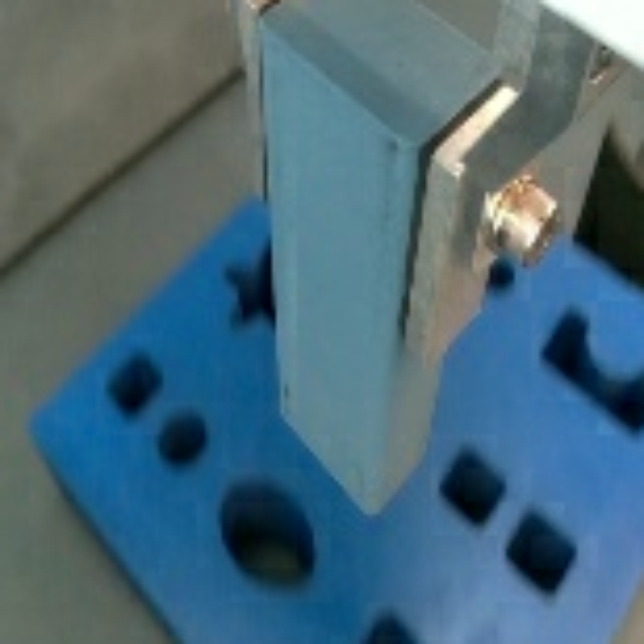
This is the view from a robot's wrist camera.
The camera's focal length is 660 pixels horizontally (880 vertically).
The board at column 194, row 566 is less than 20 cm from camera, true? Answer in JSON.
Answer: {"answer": false}
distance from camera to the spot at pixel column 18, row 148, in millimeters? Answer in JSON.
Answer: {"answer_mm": 398}
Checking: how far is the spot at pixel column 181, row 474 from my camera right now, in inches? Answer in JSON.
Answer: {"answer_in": 10.8}
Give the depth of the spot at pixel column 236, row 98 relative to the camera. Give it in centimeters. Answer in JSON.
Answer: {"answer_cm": 46.8}
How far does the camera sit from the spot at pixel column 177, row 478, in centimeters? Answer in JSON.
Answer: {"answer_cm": 27.3}
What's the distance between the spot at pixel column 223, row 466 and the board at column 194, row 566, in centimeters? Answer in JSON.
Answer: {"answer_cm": 3.5}
